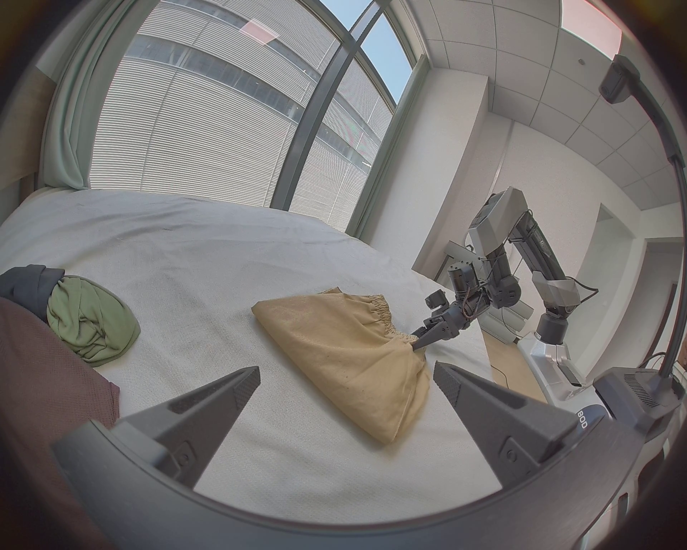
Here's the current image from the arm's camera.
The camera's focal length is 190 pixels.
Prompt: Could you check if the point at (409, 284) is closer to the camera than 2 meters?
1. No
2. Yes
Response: 2

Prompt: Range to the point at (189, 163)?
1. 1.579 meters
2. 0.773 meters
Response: 2

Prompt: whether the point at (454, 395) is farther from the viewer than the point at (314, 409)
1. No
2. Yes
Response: 1

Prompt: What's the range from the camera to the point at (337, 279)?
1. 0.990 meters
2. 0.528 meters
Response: 2

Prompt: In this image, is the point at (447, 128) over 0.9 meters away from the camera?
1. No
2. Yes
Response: 2

